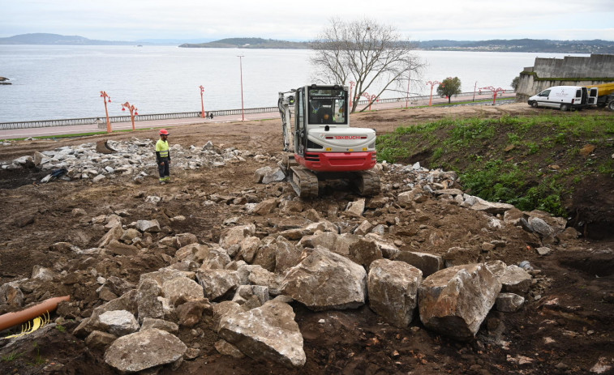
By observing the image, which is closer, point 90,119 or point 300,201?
point 300,201

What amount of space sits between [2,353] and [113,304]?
4.33ft

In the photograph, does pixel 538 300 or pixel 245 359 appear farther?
pixel 538 300

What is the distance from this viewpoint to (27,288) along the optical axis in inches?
257

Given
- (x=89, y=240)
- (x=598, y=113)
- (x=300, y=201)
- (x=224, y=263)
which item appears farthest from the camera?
(x=598, y=113)

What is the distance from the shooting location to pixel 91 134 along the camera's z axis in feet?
97.1

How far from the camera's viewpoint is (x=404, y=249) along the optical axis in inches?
317

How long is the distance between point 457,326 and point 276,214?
6.41m

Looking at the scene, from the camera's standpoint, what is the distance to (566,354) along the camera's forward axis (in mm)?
4969

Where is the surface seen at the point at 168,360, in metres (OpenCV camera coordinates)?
(-1.53, 1.90, 4.60)

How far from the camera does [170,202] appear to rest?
39.3ft

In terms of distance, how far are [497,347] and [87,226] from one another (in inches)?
361

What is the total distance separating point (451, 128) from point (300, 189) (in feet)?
28.0

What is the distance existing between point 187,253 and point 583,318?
644 cm

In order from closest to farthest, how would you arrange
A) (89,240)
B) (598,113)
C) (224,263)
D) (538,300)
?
(538,300) → (224,263) → (89,240) → (598,113)

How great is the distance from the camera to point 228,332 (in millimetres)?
4922

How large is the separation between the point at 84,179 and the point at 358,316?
489 inches

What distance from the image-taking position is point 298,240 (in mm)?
8484

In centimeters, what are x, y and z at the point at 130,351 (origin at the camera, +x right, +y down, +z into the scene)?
(-196, 181, 462)

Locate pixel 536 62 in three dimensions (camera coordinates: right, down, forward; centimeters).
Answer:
(2317, -1261, 4219)

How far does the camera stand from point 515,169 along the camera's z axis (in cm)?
1200

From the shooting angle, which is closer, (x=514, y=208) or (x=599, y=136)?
(x=514, y=208)

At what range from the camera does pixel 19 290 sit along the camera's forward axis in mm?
6359
